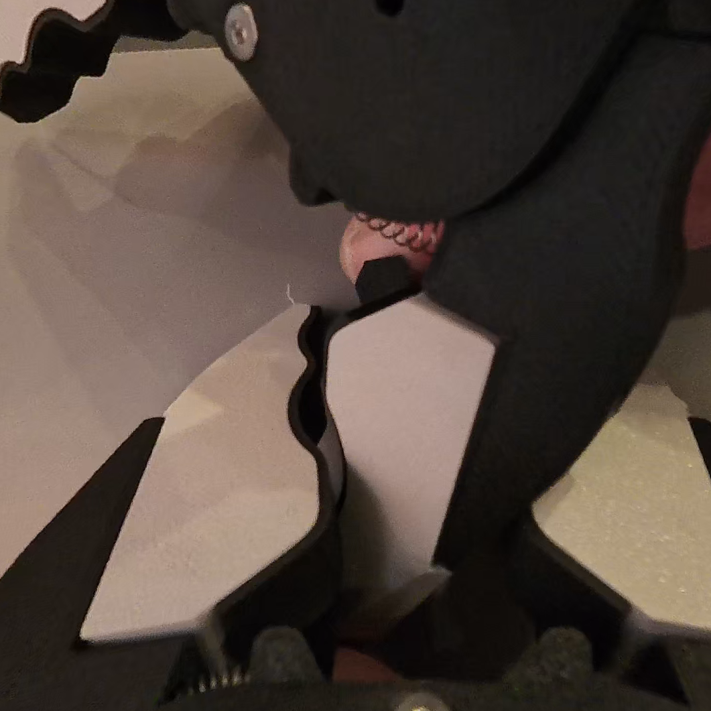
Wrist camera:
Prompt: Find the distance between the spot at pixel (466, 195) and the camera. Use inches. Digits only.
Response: 2.1

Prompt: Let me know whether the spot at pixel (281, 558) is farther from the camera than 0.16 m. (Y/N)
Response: N

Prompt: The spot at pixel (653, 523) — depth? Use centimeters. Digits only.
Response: 6.7

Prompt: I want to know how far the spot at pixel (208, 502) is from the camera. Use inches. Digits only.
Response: 3.1

